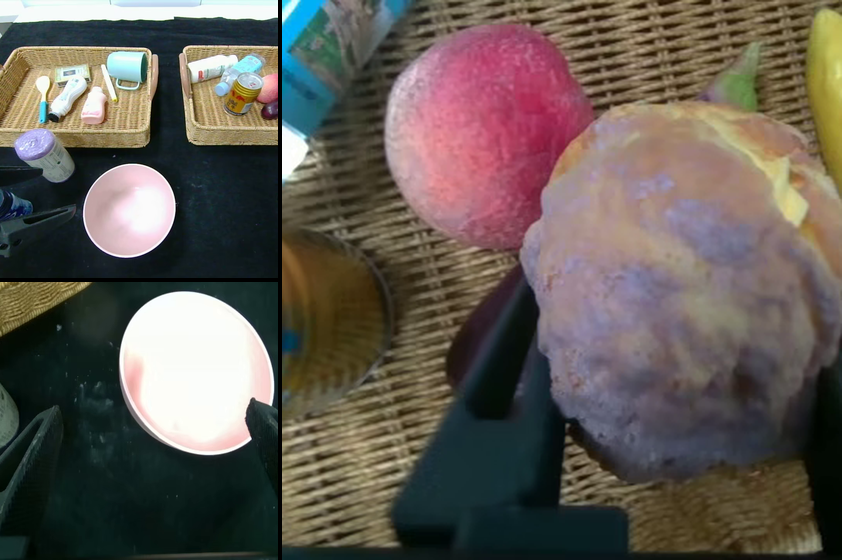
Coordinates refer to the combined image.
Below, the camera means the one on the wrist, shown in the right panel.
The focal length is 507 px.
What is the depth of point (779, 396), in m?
0.090
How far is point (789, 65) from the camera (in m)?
0.228
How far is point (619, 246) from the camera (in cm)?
8.8
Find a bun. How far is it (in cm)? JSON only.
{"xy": [689, 289], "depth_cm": 8.5}
